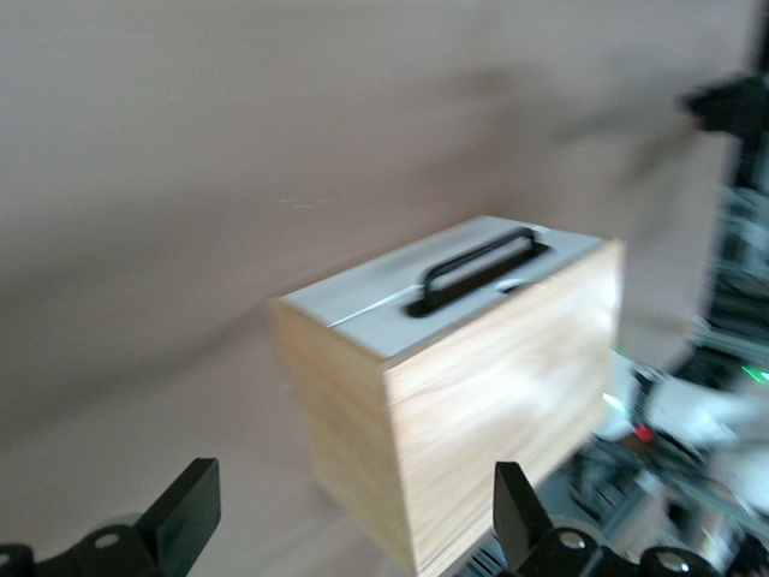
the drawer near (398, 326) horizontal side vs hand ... Right.
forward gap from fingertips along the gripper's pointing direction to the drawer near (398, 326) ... 9.6 in.
